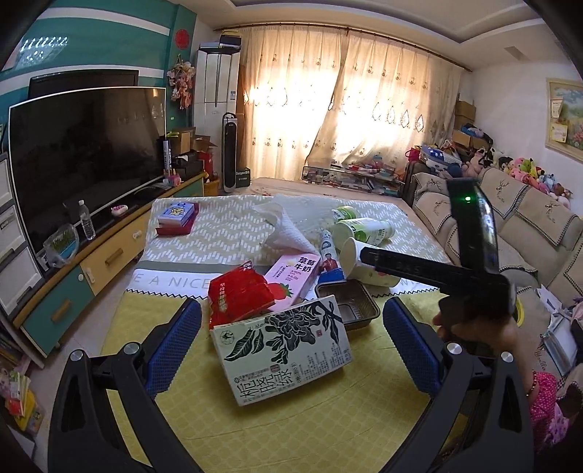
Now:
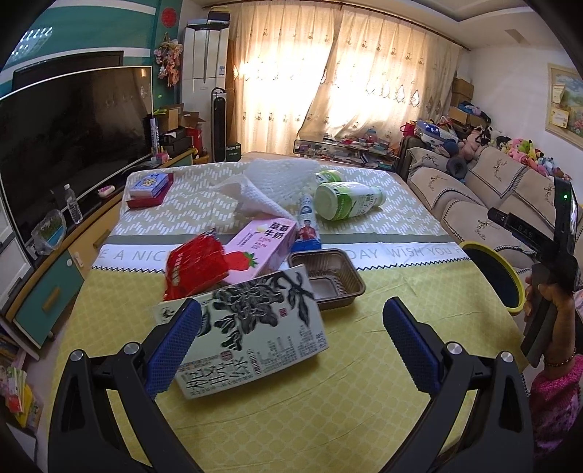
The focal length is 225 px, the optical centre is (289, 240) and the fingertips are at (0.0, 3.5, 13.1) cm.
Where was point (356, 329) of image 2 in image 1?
[372, 346]
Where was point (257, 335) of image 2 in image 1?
[299, 351]
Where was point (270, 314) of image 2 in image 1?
[309, 334]
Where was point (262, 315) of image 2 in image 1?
[303, 335]
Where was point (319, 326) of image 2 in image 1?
[345, 344]
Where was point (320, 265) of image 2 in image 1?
[341, 293]
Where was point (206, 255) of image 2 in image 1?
[251, 286]
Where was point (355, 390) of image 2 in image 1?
[373, 395]
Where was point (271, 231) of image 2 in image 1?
[300, 265]
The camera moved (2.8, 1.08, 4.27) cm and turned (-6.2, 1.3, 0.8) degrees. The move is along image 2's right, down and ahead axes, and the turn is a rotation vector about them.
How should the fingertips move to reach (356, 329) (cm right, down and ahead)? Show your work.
Match in image 1: (372, 346)
Lens distortion: too large to triangulate
Depth ≈ 20.0 cm
Right of the camera ≈ 6.5 cm
Down from the camera ≈ 8.8 cm
Offset = (right, down, depth) - fingertips = (6.5, 8.8, 20.0) - (0.0, 3.5, 13.1) = (6.5, 5.3, 6.9) cm
Between the fingers? no
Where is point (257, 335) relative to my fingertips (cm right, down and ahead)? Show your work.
Match in image 1: (299, 351)
Lens distortion: too large to triangulate
Depth ≈ 14.4 cm
Right of the camera ≈ -2.2 cm
Down from the camera ≈ 6.6 cm
Offset = (right, down, depth) - fingertips = (-2.2, 6.6, 14.4) - (0.0, 3.5, 13.1) = (-2.2, 3.1, 1.3) cm
Between the fingers? no
